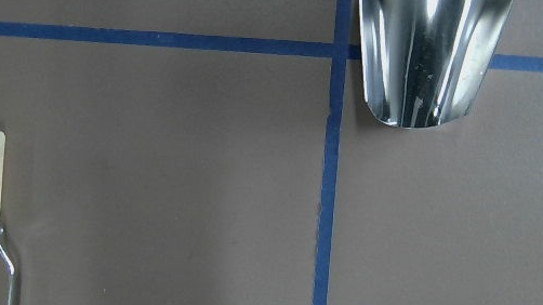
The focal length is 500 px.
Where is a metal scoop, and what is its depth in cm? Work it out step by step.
Position in the image: (440, 5)
Opposite edges: (359, 18), (507, 18)
Size in the image = 507 - 359 = 148 px
True size ~ 9.1 cm
Depth = focal length * true size / size in the image = 500 * 9.1 / 148 = 30.7 cm
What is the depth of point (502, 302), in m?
0.342
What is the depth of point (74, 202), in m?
0.349
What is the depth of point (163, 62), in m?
0.345
